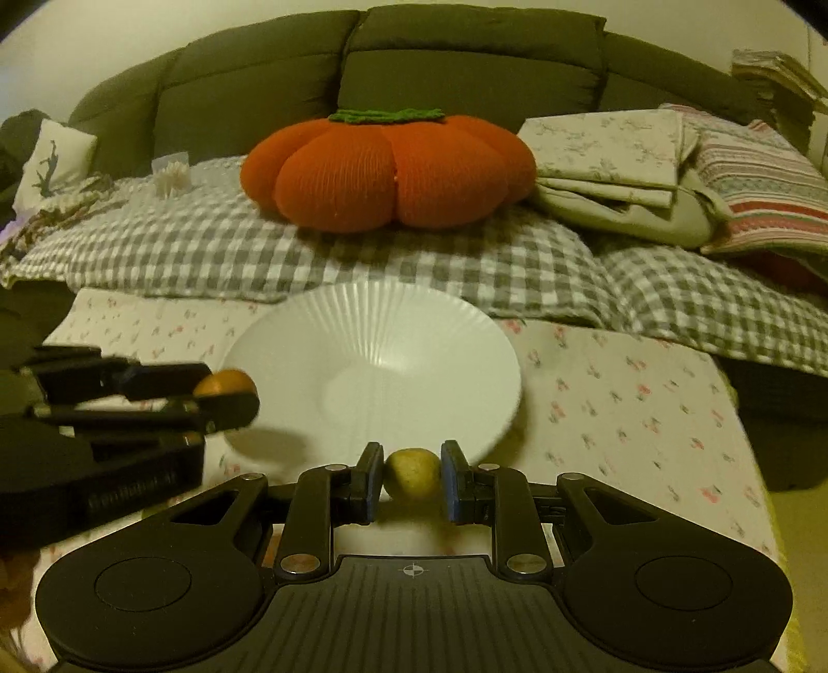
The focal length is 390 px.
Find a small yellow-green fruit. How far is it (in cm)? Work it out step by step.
Position in the image: (412, 470)
Edges: (411, 448), (411, 500)
Size in pixels = 500 - 448 = 52 px
Real size ≈ 1.8 cm
Depth = focal length × real size / size in pixels = 390 × 1.8 / 52 = 13.5 cm
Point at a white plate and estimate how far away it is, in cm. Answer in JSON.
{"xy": [349, 365], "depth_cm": 31.5}
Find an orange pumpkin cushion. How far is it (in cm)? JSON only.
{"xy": [432, 174], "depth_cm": 33.7}
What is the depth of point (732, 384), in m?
0.359
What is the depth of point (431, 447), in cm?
23.8
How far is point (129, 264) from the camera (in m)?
0.400
